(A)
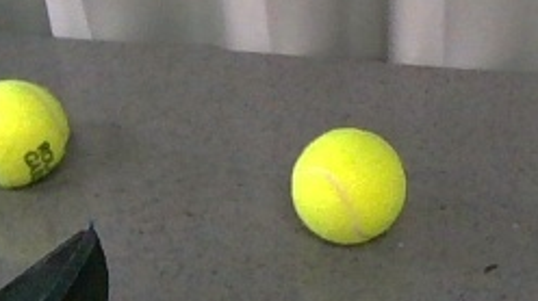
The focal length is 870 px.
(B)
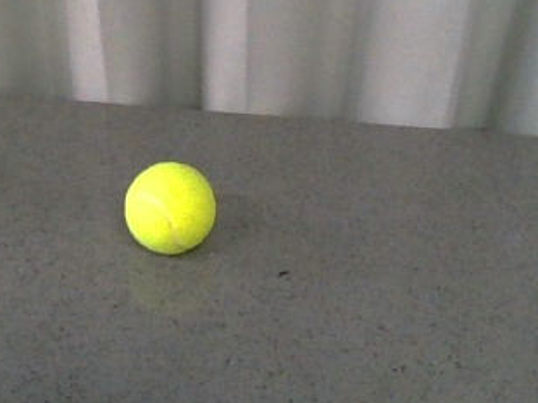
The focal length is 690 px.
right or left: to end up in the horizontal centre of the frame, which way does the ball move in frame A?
Left.
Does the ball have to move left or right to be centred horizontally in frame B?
Right.
